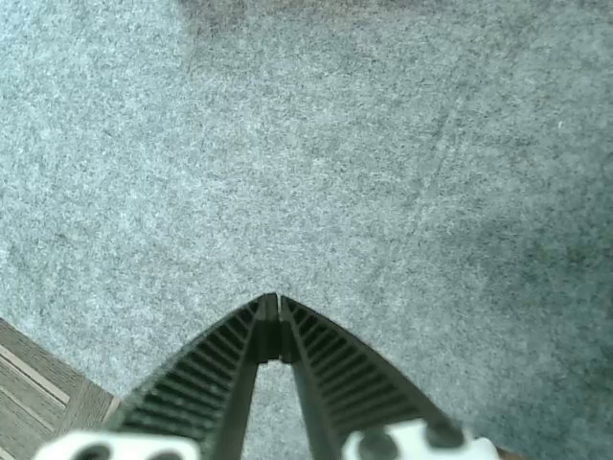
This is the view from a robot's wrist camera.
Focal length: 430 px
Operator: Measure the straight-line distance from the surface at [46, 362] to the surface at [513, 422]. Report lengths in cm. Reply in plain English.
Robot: The surface at [46, 362] and the surface at [513, 422] are 119.2 cm apart.
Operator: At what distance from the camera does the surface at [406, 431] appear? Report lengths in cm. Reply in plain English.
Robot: From the viewpoint of this photo, the surface at [406, 431] is 7.5 cm away.
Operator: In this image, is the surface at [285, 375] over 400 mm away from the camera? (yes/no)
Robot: No.
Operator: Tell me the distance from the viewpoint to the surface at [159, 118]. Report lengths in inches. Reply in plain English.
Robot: The surface at [159, 118] appears at a camera distance of 11.7 in.
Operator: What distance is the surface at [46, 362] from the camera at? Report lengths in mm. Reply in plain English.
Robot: Looking through the camera, the surface at [46, 362] is about 1103 mm away.
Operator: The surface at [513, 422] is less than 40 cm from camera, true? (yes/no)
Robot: Yes.
